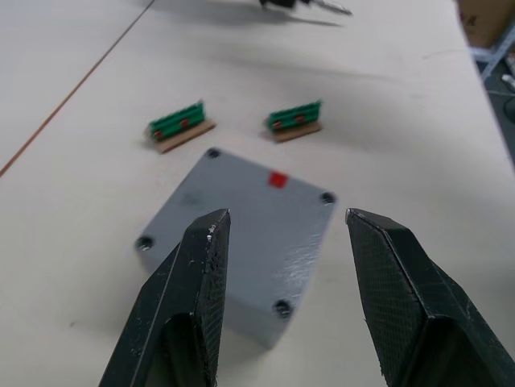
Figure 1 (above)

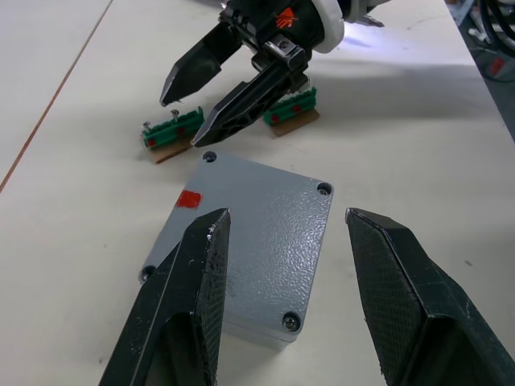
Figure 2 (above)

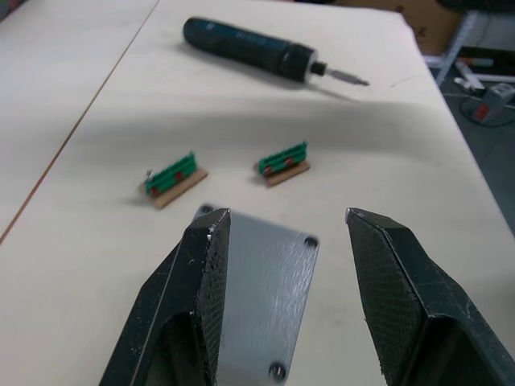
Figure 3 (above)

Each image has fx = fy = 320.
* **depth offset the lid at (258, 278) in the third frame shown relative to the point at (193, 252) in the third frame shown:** 8.8 centimetres.
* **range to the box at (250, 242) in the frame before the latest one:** 14.1 centimetres.
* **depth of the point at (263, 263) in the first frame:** 13.8 centimetres.
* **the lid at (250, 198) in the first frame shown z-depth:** 15.9 centimetres.
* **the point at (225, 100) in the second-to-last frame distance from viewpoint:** 19.6 centimetres.
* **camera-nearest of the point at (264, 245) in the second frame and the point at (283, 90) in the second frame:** The point at (264, 245) in the second frame.
